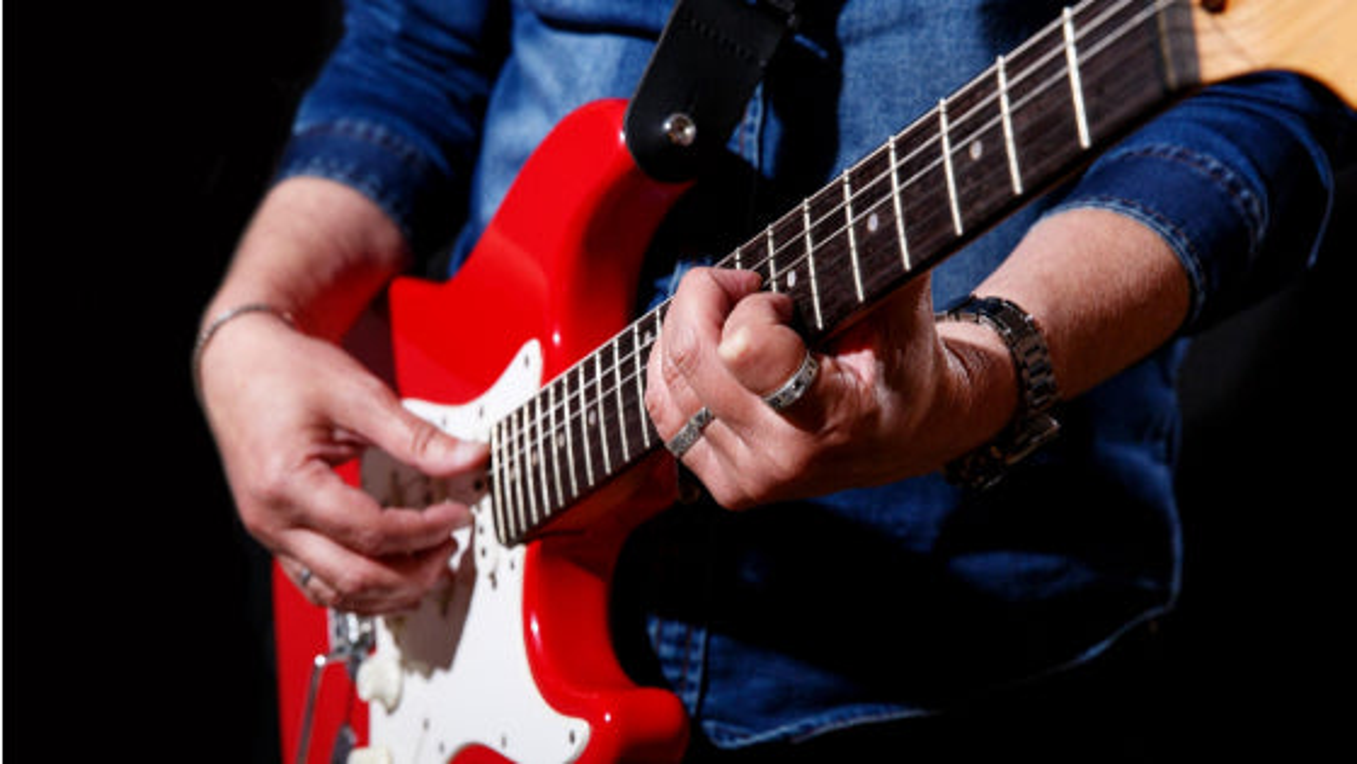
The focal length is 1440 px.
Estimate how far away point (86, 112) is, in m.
0.961
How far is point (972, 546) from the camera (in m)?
0.605
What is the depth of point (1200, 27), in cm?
36.1
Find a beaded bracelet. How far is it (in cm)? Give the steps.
Location: (224, 321)
Endpoints: (190, 365), (267, 304)
Size in the image = √((267 - 190)² + (365 - 304)²) = 98 px
Physical size ≈ 5.0 cm
Distance = focal length × physical size / size in the image = 1440 × 5.0 / 98 = 73.5 cm
